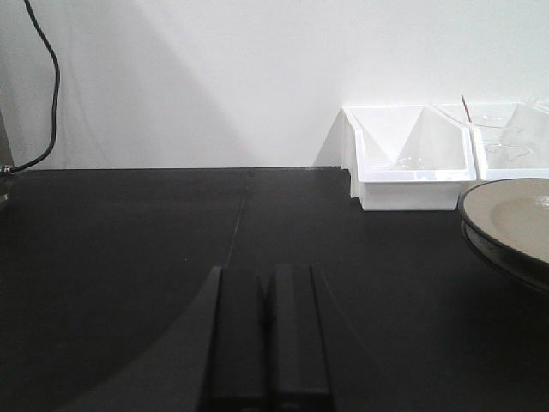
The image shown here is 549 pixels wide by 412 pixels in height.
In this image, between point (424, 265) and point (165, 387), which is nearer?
point (165, 387)

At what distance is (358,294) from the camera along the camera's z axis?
0.432 metres

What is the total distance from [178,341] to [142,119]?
76.9 centimetres

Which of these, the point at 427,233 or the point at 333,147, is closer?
the point at 427,233

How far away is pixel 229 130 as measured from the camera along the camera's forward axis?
31.58 inches

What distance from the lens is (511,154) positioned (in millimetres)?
723

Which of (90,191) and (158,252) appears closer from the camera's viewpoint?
(158,252)

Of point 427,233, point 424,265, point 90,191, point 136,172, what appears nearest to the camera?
point 424,265

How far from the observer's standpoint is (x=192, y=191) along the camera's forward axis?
71.4 centimetres

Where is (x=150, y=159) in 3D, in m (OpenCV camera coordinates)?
(-0.223, -0.054, 0.832)

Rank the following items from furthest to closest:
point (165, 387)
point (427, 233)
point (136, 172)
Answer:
point (136, 172) → point (427, 233) → point (165, 387)

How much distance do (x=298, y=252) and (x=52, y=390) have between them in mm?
285

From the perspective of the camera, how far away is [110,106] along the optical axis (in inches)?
31.41

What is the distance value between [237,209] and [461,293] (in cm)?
32.9

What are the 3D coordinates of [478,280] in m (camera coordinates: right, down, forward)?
(0.225, 0.098, 0.451)

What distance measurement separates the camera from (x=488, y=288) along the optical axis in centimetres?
43.7

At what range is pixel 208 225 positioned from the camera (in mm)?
596

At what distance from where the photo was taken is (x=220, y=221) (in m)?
0.606

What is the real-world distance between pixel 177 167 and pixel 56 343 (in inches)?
19.09

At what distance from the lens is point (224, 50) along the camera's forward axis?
0.749 metres

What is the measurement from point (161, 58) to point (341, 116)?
1.115 feet

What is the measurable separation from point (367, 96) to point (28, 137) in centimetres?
64.6

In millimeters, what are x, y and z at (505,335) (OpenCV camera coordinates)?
(209, 129, 372)
